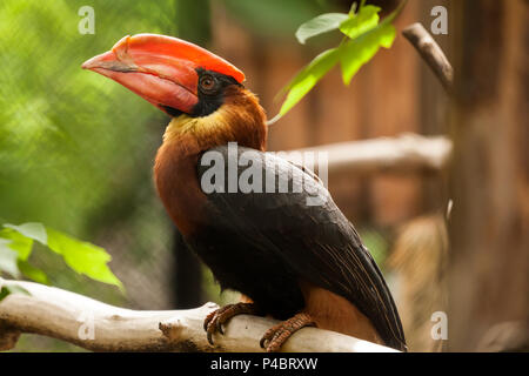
[request] Am I right that the white branch @ (387, 155) is wider than 0.081 m?
[reply] nope
[request] Determine whether the white branch @ (387, 155) or the hornbill bird @ (249, 222) is closer to the camera. Tell me briefly.
[reply] The closer one is the hornbill bird.
